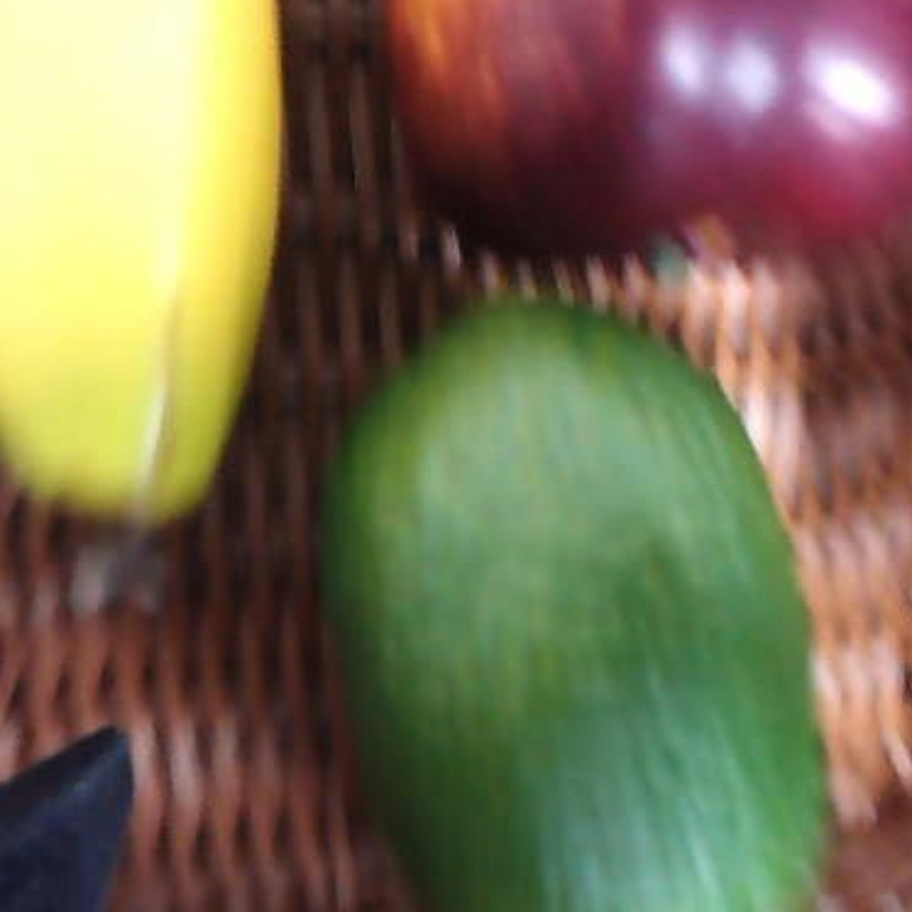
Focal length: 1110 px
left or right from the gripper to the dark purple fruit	right
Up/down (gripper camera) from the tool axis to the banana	up
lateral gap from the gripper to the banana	left by 0.045 metres
